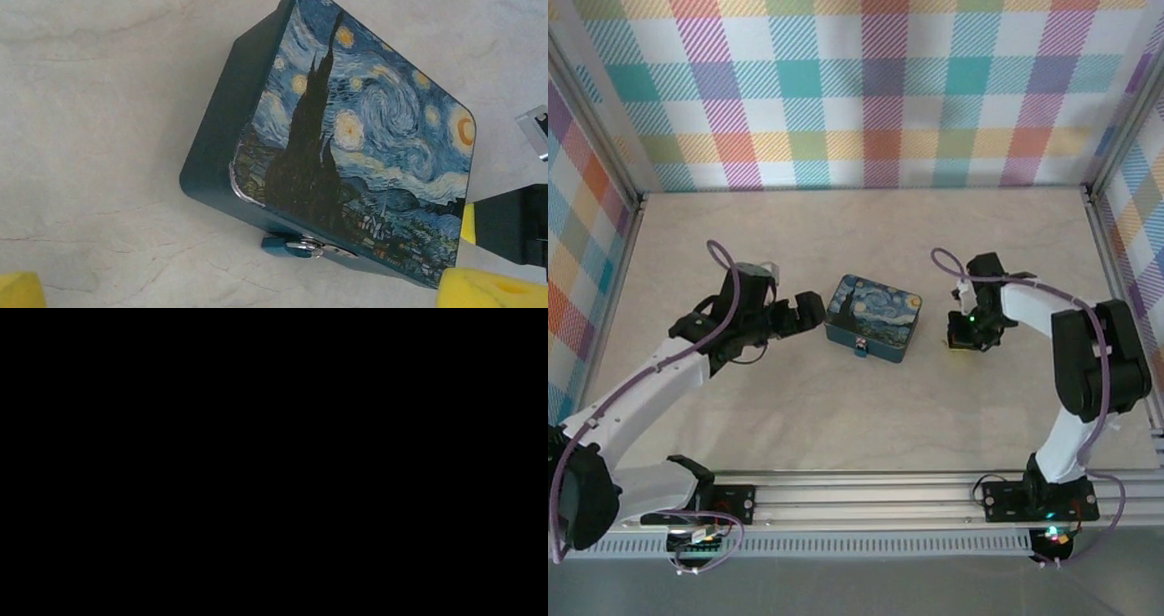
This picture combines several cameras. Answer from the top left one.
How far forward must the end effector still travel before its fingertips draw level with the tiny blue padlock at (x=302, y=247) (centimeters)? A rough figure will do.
12 centimeters.
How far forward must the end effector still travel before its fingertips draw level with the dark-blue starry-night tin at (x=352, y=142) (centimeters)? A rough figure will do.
13 centimeters.
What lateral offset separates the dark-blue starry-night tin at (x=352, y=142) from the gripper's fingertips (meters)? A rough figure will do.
0.06 meters to the right.
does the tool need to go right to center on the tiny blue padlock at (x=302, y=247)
Yes.
